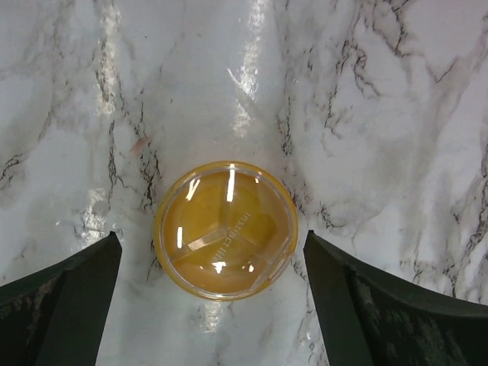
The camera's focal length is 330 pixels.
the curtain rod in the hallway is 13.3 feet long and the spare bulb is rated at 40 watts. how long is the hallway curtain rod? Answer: 13.3 feet
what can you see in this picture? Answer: a shiny yellow disc, a marbled surface, two black gripper fingers
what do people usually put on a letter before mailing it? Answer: a postage stamp
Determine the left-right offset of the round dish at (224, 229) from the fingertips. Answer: 0.7 centimeters right
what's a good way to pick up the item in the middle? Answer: grip it gently by opposite sides of its rim so it doesn't slip.
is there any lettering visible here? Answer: yes, there is
